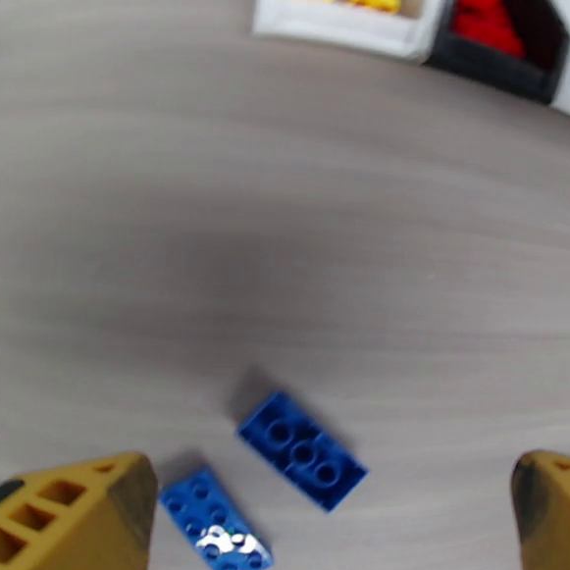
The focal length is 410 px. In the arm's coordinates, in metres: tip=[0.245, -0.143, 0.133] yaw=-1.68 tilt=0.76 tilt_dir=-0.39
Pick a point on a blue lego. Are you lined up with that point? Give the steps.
Blue lego: pixel (288, 440)
Going straight down, the gripper lands at: (275, 434)
Error right in the image ≈ 0.006 m
Error up in the image ≈ -0.002 m
Image right, in the arm's axes = (cos(yaw), sin(yaw)) = (cos(-1.68), sin(-1.68)) = (-0.109, -0.994)
Image up, in the arm's axes = (-sin(yaw), cos(yaw)) = (0.994, -0.109)
Move = error right × image right + error up × image up = 0.006 × (-0.109, -0.994) + (-0.002) × (0.994, -0.109) = (-0.003, -0.006) m
Target = tip + move = (0.245, -0.143) + (-0.003, -0.006) = (0.242, -0.149) m
Distance to move = √((-0.003)² + (-0.006)²) = 0.007 m
Lined up (within 0.02 m)? 0.007 < 0.02, so yes
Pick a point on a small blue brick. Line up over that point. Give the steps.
Small blue brick: pixel (196, 501)
Going straight down, the gripper lands at: (275, 434)
Error right in the image ≈ -0.040 m
Error up in the image ≈ -0.038 m
Image right, in the arm's axes = (cos(yaw), sin(yaw)) = (cos(-1.68), sin(-1.68)) = (-0.109, -0.994)
Image up, in the arm's axes = (-sin(yaw), cos(yaw)) = (0.994, -0.109)
Move = error right × image right + error up × image up = -0.040 × (-0.109, -0.994) + (-0.038) × (0.994, -0.109) = (-0.033, 0.044) m
Target = tip + move = (0.245, -0.143) + (-0.033, 0.044) = (0.212, -0.099) m
Distance to move = √((-0.033)² + 0.044²) = 0.055 m
Already lined up (within 0.02 m)? 0.055 ≥ 0.02, so no
